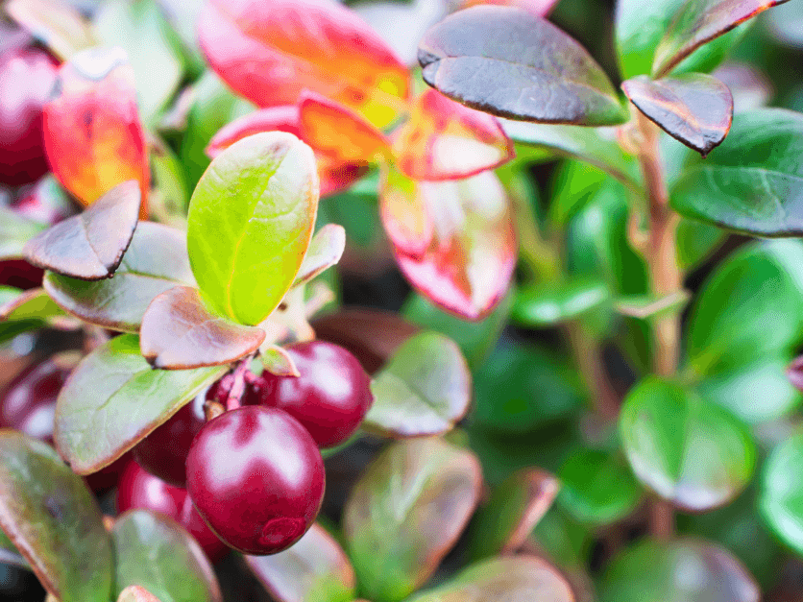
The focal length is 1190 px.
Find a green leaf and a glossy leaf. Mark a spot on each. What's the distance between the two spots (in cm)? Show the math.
Green leaf: at (47, 517), depth ~ 8.4 cm
Glossy leaf: at (518, 69), depth ~ 7.8 cm
Gap across the image ~ 4.4 cm
Depth gap = 8.4 - 7.8 = 0.6 cm
Straight-line distance = sqrt(gap across the image**2 + depth gap**2) = sqrt(4.4**2 + 0.6**2) = 4.4 cm
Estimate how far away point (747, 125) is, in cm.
8.4
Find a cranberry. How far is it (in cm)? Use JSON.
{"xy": [255, 478], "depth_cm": 7.0}
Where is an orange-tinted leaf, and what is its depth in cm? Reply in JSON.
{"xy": [96, 126], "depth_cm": 8.6}
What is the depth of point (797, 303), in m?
0.108
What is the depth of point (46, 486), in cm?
8.4
